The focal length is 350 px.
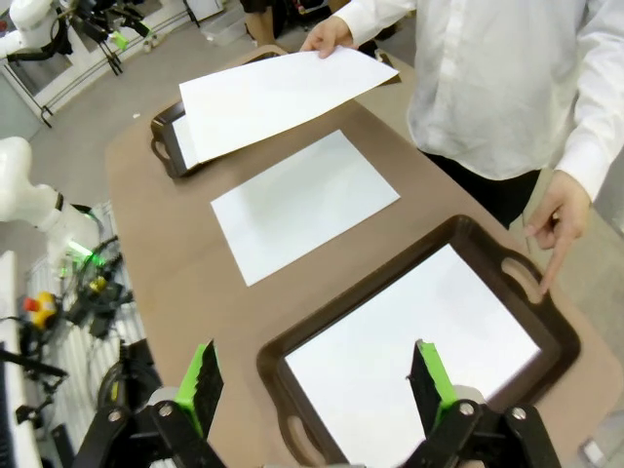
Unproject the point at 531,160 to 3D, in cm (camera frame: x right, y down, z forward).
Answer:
(43.9, -16.8, 60.3)

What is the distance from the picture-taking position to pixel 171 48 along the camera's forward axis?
314.6 cm

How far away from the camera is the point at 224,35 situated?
111.45 inches

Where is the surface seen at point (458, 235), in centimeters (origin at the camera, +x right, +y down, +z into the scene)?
(22.3, -1.2, 51.2)

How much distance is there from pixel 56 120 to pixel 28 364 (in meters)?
4.00

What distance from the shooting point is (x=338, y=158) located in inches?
25.69

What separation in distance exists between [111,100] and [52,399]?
3.20 metres

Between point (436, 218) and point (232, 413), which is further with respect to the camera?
point (436, 218)

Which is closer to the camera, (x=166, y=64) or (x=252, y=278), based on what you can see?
(x=252, y=278)

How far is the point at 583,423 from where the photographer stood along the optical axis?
1.114 ft

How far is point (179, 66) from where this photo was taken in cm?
284.6

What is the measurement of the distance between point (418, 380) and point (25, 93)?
4.77m

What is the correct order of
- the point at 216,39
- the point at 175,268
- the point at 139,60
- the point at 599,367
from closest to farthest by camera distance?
the point at 599,367
the point at 175,268
the point at 216,39
the point at 139,60

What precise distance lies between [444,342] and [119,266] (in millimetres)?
791

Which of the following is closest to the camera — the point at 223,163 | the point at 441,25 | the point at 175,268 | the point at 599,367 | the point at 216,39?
the point at 599,367

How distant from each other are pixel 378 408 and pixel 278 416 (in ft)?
0.43

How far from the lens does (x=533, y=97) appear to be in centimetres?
47.9

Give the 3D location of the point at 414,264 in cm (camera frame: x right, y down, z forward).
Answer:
(14.9, 3.1, 50.7)

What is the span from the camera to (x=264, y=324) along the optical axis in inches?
20.68

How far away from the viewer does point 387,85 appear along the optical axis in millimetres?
2074

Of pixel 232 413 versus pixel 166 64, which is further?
pixel 166 64

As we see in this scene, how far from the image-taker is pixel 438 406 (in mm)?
98

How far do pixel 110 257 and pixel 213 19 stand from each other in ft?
11.62
